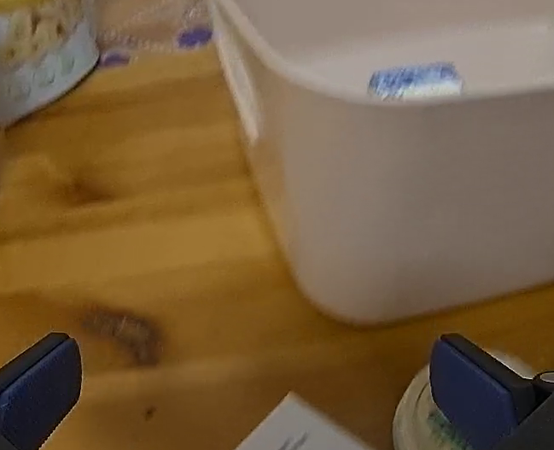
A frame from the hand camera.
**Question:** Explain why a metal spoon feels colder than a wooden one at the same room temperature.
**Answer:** Metal conducts heat away from your hand faster than wood does.

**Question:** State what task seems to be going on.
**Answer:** Putting small items away

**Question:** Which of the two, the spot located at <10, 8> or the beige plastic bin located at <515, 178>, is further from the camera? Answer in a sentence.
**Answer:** I think the spot located at <10, 8>.

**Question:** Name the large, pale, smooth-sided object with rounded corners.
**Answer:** A plastic storage bin

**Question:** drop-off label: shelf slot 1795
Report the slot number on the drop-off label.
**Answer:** Slot 1795

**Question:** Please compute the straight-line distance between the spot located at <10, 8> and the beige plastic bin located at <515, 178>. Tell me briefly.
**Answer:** Just about 27.9 centimeters.

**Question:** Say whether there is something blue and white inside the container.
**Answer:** Yes, a small blue and white item is inside it.

